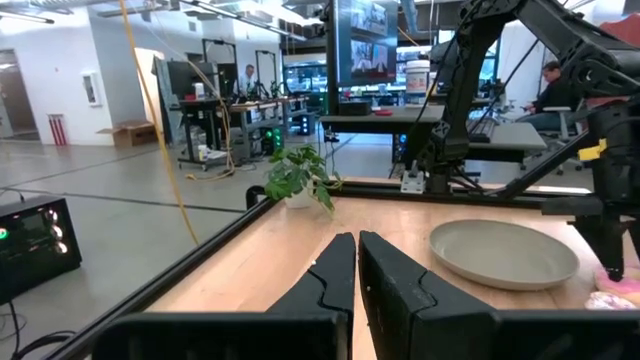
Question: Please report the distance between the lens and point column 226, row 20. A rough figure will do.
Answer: 5.01 m

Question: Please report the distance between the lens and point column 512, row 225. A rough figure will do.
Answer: 0.53 m

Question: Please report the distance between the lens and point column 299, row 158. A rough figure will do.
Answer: 0.71 m

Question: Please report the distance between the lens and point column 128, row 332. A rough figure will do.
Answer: 0.04 m

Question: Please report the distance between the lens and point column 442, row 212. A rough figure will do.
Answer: 0.68 m

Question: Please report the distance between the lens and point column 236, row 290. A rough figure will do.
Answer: 0.44 m

